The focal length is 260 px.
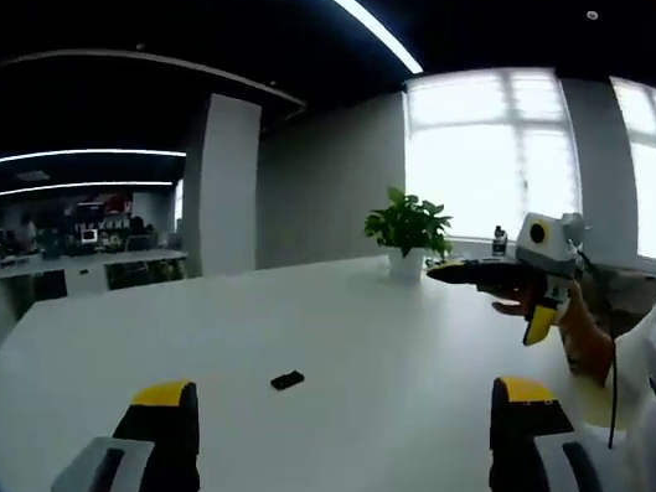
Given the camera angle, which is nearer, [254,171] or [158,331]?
[158,331]

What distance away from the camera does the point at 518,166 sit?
1867 mm

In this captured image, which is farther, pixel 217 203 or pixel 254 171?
pixel 254 171

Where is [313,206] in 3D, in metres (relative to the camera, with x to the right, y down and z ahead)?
(-0.191, -0.509, 3.346)

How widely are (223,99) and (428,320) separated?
3.713 m

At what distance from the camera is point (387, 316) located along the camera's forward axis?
0.551 m

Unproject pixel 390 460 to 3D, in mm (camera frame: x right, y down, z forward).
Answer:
(52, 181, 163)

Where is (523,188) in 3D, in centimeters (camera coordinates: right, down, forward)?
(176.0, -55.3, 185.7)

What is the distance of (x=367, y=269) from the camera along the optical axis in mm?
1180

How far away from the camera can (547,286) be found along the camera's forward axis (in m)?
0.218

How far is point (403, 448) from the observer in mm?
177

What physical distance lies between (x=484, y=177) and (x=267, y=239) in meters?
3.071

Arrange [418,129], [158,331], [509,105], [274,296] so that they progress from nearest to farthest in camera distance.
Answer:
[158,331]
[274,296]
[509,105]
[418,129]

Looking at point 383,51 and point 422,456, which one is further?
point 383,51

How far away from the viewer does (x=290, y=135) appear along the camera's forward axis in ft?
11.790

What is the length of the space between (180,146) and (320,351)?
4211 millimetres

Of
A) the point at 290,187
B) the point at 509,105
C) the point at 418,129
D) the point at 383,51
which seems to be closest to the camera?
the point at 509,105

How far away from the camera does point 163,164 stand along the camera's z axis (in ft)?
14.319

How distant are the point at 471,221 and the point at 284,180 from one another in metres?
2.543

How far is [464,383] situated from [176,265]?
311.9 cm

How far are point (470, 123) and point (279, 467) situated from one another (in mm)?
2809

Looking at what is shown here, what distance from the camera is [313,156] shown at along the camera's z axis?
10.912 ft

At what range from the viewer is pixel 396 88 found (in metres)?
2.539
